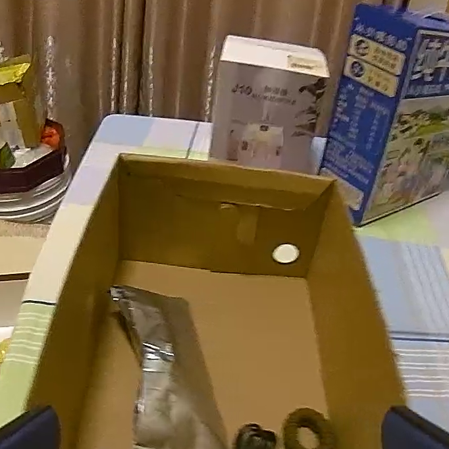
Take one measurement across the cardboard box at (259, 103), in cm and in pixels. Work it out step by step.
Real size ≈ 13.2 cm
Endpoints: (214, 96), (319, 112)
Size in pixels = √((319 - 214)² + (112 - 96)²) = 106 px
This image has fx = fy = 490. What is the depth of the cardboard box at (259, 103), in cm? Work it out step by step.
Depth = focal length × real size / size in pixels = 490 × 13.2 / 106 = 61.0 cm
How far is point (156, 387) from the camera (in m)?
0.343
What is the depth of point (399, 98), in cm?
50.6
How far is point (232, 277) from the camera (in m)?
0.524
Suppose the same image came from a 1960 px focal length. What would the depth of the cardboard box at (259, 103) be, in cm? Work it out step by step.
Depth = focal length × real size / size in pixels = 1960 × 13.2 / 106 = 244.1 cm
